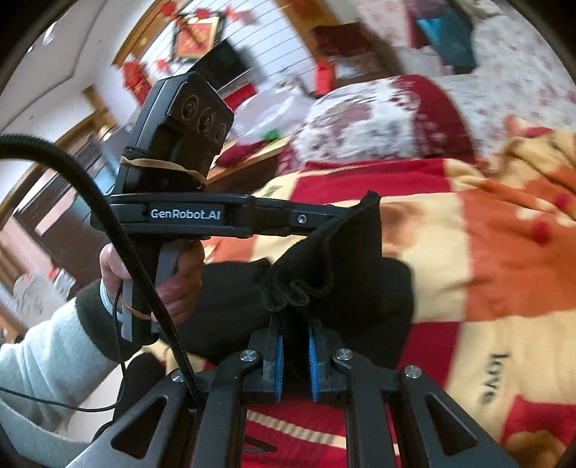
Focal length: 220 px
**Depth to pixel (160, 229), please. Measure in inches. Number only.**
3.5

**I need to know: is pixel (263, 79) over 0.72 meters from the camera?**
yes

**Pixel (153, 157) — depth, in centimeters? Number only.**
10.5

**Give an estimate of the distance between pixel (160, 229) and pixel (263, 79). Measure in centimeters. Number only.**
224.3

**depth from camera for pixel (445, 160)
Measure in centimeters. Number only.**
29.5

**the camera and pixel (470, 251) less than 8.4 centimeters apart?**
no

